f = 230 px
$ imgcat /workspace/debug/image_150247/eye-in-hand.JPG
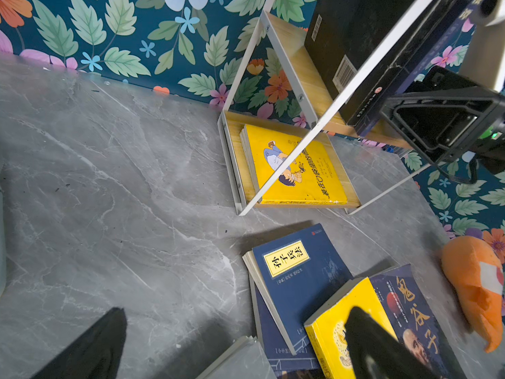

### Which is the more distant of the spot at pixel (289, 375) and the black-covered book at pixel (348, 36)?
The spot at pixel (289, 375)

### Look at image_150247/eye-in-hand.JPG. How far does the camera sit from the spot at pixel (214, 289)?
Roughly 0.308 meters

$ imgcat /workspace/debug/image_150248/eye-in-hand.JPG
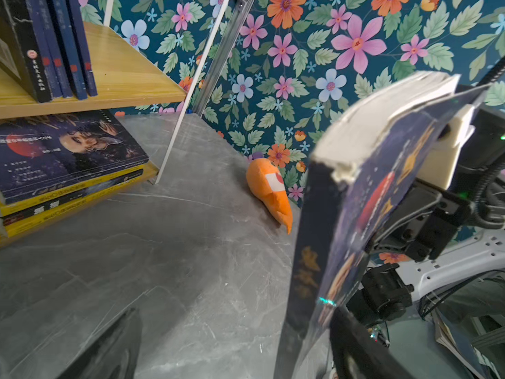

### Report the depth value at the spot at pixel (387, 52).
Roughly 0.653 meters

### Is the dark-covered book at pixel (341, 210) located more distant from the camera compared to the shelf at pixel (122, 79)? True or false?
False

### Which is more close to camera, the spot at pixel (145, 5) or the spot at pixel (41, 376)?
The spot at pixel (41, 376)

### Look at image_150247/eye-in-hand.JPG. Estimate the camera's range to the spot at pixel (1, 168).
Roughly 0.254 meters

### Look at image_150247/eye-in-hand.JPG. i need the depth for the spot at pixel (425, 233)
Roughly 0.663 meters

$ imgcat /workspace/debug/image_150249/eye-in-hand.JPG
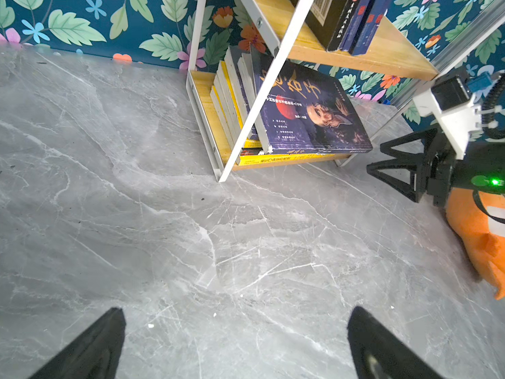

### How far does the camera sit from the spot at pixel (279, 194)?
Roughly 0.394 meters

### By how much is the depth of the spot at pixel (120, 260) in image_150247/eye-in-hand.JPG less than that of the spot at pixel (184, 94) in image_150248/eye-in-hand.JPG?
0.119 meters

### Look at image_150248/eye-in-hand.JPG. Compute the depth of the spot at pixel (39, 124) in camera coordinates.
Roughly 0.305 meters

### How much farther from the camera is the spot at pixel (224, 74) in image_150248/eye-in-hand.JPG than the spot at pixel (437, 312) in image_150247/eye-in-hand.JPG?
0.346 meters

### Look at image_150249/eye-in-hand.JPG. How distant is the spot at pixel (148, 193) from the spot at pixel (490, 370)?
Roughly 0.591 meters

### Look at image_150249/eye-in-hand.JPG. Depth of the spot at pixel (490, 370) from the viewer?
Roughly 0.391 meters

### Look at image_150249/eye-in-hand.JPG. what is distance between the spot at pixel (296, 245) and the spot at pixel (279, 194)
Roughly 0.085 meters

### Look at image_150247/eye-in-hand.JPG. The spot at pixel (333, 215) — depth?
Roughly 0.506 meters

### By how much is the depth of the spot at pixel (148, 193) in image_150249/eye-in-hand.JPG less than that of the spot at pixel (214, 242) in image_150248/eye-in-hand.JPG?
0.184 meters

